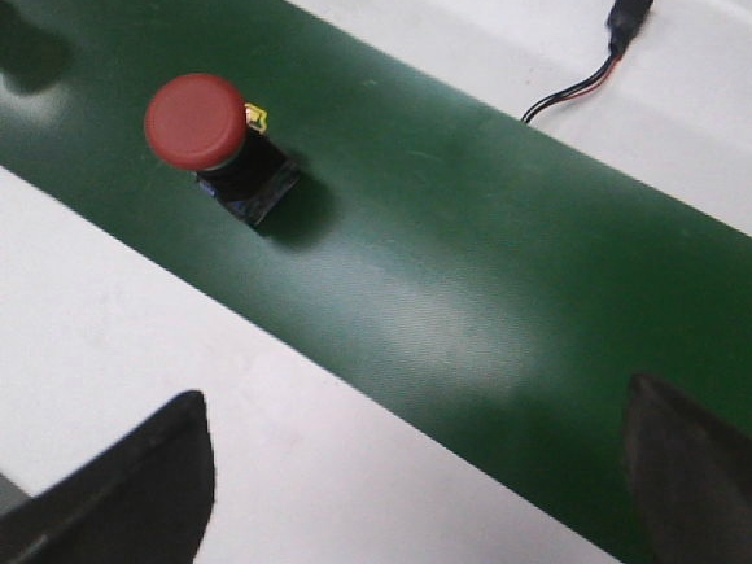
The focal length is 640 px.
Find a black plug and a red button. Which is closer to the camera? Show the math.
Black plug: at (626, 17), depth: about 36.6 cm
Red button: at (195, 118), depth: about 21.6 cm
Depths: 21.6 < 36.6
Closer to the camera: red button
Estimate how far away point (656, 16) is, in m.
0.379
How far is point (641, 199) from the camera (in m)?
0.286
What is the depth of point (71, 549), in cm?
6.9
